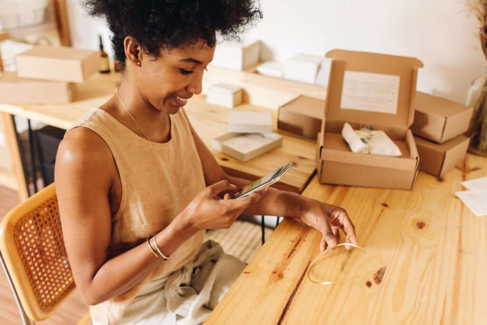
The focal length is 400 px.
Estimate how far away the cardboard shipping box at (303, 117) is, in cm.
156.7
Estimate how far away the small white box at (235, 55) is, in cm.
187.1
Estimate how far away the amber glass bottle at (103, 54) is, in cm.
211.9
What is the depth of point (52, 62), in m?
1.697
